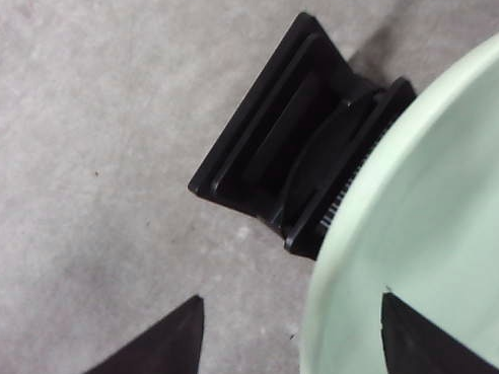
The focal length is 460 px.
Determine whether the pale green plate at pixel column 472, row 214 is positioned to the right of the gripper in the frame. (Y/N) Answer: Y
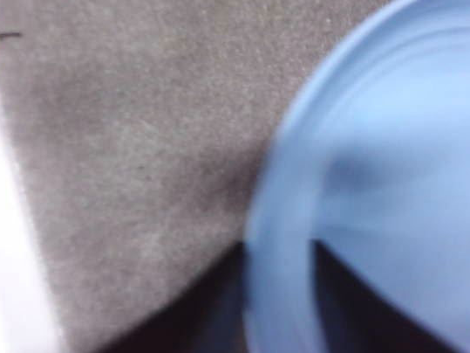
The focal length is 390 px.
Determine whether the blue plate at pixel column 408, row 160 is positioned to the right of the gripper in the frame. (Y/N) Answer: Y
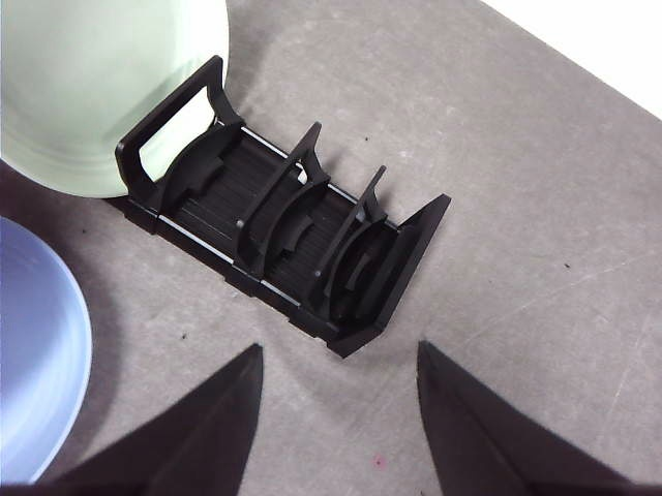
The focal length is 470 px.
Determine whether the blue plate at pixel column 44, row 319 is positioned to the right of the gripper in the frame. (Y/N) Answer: N
